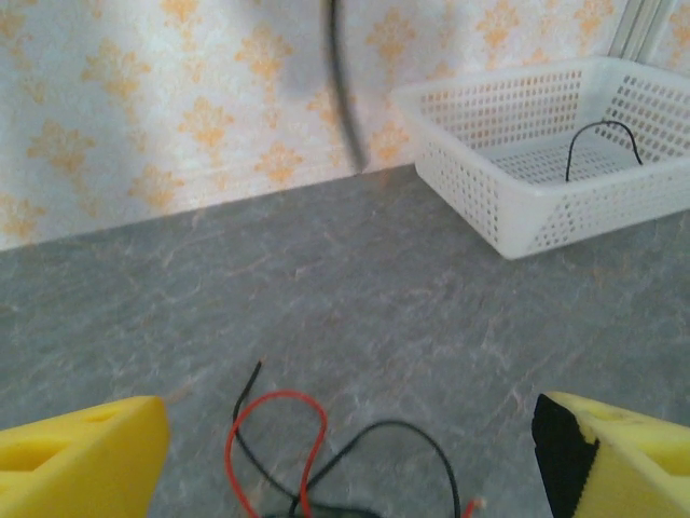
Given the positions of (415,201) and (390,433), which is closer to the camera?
(390,433)

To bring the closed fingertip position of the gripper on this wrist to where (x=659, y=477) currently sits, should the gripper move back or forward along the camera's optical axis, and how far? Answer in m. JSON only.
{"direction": "back", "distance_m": 0.035}

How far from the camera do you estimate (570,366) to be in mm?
325

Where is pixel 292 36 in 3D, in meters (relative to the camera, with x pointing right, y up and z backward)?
(-0.048, 0.229, -0.432)

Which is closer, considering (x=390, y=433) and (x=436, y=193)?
(x=390, y=433)

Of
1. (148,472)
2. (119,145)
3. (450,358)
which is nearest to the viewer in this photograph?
(148,472)

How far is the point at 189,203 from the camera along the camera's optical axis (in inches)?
19.61

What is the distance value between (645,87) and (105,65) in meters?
0.623

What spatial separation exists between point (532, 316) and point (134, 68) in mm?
429

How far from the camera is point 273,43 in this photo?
0.429 metres

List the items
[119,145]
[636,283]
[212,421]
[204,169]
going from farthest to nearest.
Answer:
[204,169], [119,145], [636,283], [212,421]

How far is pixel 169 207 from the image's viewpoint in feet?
1.614

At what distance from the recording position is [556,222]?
0.372 m

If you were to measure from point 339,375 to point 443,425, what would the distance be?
83 millimetres

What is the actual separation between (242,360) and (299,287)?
9.1 cm

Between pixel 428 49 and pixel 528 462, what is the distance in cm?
43.6

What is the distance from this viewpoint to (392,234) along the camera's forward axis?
0.454m

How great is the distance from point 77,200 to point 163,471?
0.316 metres

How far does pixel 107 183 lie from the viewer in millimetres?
452

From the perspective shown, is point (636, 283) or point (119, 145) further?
point (119, 145)

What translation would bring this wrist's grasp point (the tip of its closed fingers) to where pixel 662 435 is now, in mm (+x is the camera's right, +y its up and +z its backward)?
(53, 5, 23)

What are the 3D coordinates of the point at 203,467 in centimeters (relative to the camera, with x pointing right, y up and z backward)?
(-8.9, -13.5, -27.3)

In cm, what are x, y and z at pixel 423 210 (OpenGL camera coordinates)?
(9.6, 5.6, -48.7)

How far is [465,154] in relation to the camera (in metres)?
0.369

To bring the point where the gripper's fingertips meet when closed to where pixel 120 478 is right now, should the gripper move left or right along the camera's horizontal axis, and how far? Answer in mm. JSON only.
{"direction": "left", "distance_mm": 43}

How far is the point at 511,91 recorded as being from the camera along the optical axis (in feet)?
1.807

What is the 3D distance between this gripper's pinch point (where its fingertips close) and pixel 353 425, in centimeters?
21.5
